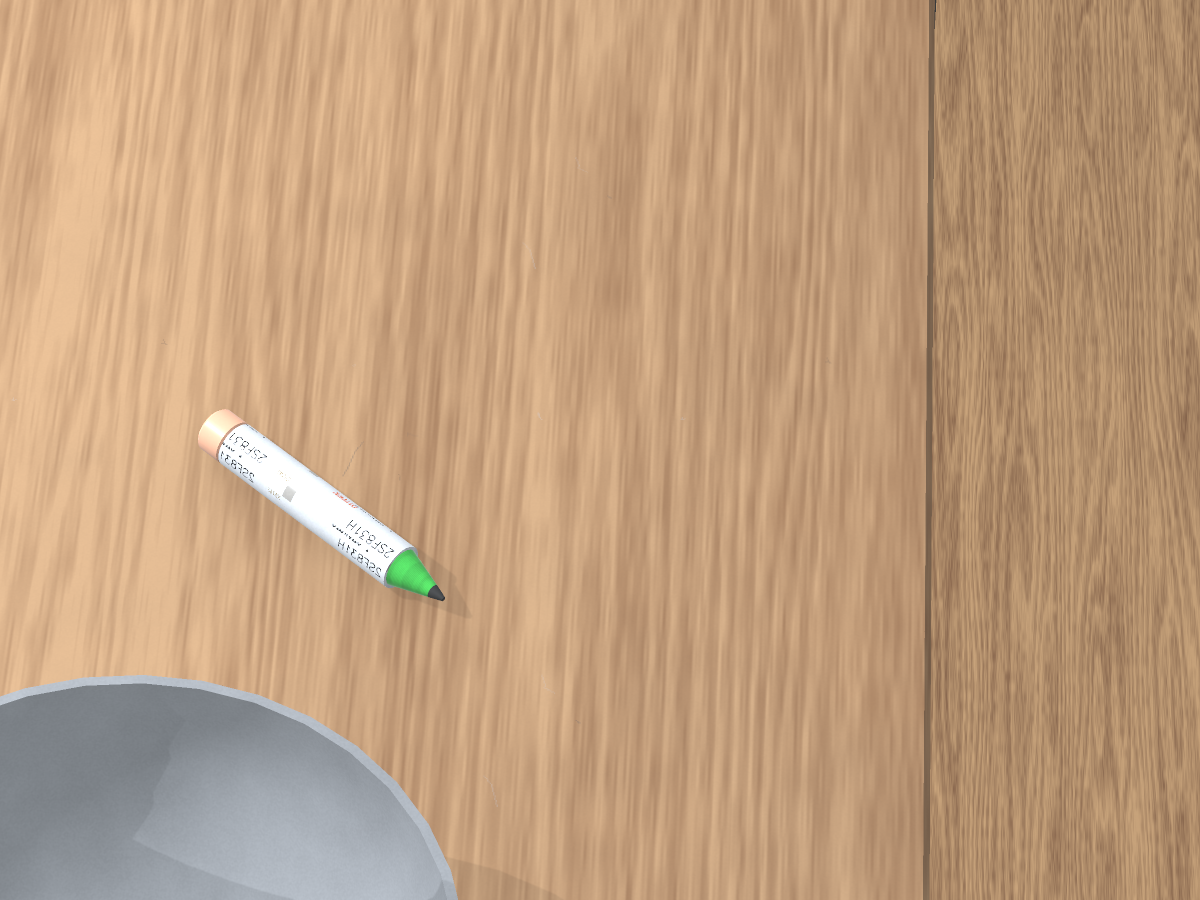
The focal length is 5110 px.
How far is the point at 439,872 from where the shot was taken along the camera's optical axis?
1430mm

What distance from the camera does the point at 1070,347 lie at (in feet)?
8.549

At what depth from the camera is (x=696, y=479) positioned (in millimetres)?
1601

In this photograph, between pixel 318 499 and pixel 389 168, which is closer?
pixel 318 499

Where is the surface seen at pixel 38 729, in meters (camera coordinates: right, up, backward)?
(-0.162, -0.081, -1.479)

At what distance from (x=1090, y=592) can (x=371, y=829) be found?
1.088 meters

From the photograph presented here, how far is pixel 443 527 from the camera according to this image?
1590 millimetres

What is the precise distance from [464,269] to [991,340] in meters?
0.983

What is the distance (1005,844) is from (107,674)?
0.930 m

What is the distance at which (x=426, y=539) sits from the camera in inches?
62.48

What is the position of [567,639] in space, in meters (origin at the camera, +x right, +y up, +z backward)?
(-0.010, -0.058, -1.562)

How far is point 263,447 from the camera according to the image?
1591 mm

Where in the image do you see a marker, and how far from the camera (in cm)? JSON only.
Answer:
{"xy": [315, 504], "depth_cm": 157.8}

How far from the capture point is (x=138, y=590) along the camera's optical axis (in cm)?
157.6

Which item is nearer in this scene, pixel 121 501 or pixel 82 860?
pixel 82 860

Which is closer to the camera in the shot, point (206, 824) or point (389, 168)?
point (206, 824)

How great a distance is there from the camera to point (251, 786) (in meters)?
1.484

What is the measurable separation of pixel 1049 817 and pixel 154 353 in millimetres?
887
